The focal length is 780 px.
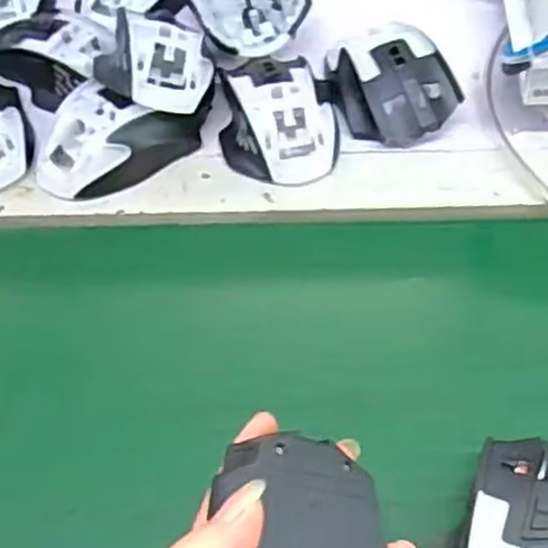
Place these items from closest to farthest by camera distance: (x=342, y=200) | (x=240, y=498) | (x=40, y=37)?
(x=240, y=498)
(x=342, y=200)
(x=40, y=37)

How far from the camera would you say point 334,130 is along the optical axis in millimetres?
491

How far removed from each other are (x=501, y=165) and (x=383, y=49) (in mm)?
106

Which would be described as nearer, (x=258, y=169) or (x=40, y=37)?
(x=258, y=169)

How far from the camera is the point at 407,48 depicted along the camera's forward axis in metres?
0.50

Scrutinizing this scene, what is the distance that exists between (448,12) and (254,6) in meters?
0.14

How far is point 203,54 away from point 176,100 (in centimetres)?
4.8

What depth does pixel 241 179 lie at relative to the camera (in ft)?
1.60

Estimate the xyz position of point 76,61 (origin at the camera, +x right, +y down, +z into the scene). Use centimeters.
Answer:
(-13.0, -14.0, 53.1)

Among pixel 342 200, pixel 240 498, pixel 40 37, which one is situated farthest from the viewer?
pixel 40 37

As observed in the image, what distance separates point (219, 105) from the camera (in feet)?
1.74

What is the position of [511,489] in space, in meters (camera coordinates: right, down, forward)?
(0.101, 0.091, 0.325)

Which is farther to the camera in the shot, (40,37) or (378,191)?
(40,37)

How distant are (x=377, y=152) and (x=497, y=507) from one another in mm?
250

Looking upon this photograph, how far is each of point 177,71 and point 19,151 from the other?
0.11 m

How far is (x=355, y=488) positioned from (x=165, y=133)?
0.28 meters

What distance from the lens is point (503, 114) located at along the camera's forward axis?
511mm

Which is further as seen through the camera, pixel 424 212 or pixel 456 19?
pixel 456 19

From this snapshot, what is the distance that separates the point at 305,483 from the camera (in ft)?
0.91

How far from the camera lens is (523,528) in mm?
309

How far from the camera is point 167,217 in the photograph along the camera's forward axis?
481mm

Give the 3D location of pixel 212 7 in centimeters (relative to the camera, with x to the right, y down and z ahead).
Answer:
(-4.5, -19.5, 58.6)

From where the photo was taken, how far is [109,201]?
484mm
